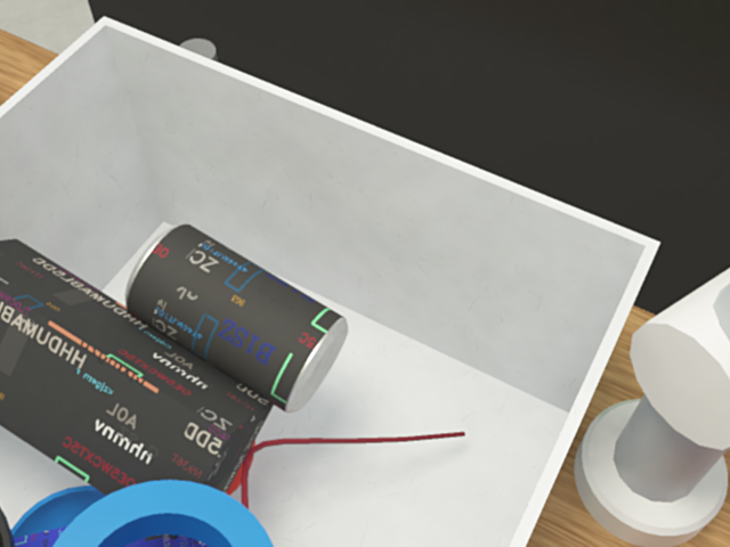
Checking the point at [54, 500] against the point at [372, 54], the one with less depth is the point at [54, 500].
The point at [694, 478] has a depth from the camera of 21.9 in.
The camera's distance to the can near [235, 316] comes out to 19.2 in.
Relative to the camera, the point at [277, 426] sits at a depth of 25.9 in.
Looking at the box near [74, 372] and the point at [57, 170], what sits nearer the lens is the box near [74, 372].
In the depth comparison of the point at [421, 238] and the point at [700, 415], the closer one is the point at [700, 415].
